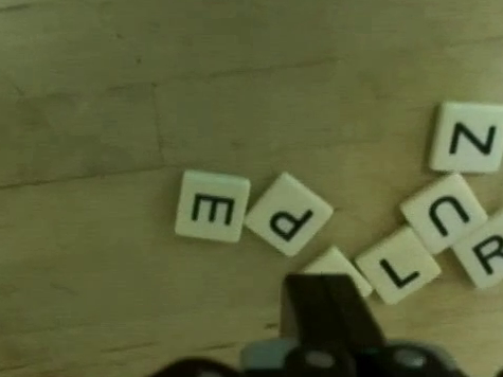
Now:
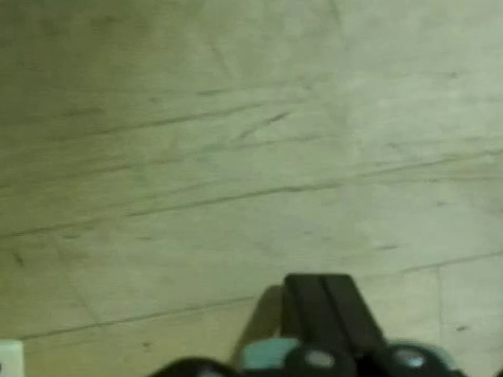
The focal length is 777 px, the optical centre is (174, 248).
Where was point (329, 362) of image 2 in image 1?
on the gripper
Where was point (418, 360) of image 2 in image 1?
on the gripper
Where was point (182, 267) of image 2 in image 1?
out of view
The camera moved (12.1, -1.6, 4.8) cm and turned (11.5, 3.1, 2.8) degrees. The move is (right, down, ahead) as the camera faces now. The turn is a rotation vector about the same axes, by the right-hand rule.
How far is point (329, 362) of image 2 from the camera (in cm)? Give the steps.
Match in image 1: it moves with the camera, so can't triangulate
Depth by eye ≈ 12.6 cm
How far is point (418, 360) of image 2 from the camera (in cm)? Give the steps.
Match in image 1: it moves with the camera, so can't triangulate
Depth by eye ≈ 12.7 cm
